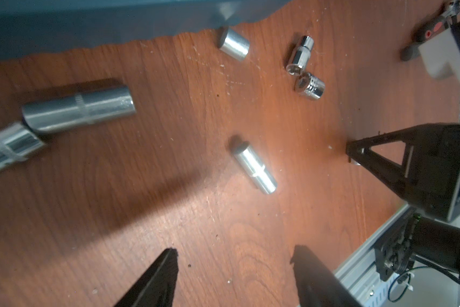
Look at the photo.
Input: How far sideways, vertically and forward or back is the knurled chrome socket at <301, 54> from the tool tip, in m? Tell me briefly.
Output: 0.057 m right, 0.085 m up and 0.118 m forward in the gripper frame.
